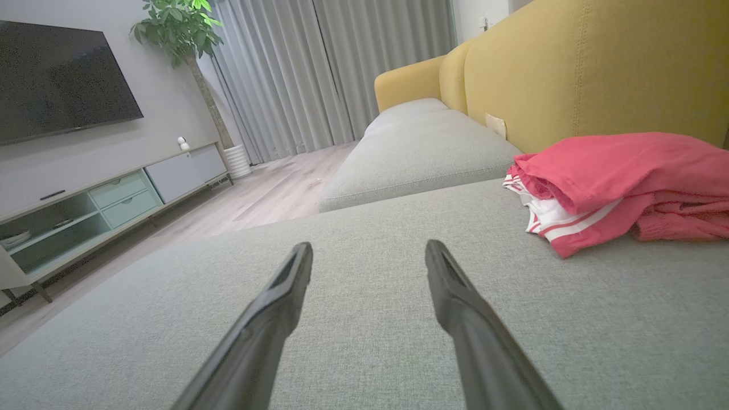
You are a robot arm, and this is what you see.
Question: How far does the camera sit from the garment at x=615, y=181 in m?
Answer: It's roughly 0.23 m from the lens.

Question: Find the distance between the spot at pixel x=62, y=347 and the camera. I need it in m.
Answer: Looks like 0.34 m.

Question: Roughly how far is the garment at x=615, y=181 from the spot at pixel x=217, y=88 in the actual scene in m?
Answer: 4.52 m or so.

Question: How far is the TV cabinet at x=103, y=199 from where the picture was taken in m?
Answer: Roughly 1.84 m.

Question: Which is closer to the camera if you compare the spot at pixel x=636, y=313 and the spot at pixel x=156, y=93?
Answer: Going with the spot at pixel x=636, y=313.

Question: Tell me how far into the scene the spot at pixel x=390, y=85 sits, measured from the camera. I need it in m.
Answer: Depth: 2.75 m.

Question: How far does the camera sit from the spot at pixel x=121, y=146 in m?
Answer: It's about 2.35 m away.

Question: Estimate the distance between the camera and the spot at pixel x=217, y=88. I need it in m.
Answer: Close to 3.73 m.

